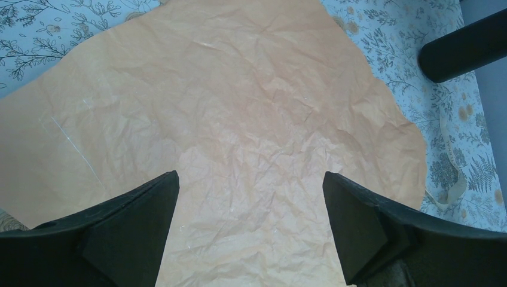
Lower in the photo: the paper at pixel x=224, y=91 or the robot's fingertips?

In the photo, the robot's fingertips appear lower than the paper at pixel x=224, y=91.

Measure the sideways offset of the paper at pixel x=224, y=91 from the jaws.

I'd say 41 millimetres left.

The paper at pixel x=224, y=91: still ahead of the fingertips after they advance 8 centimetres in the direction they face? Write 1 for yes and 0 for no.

1

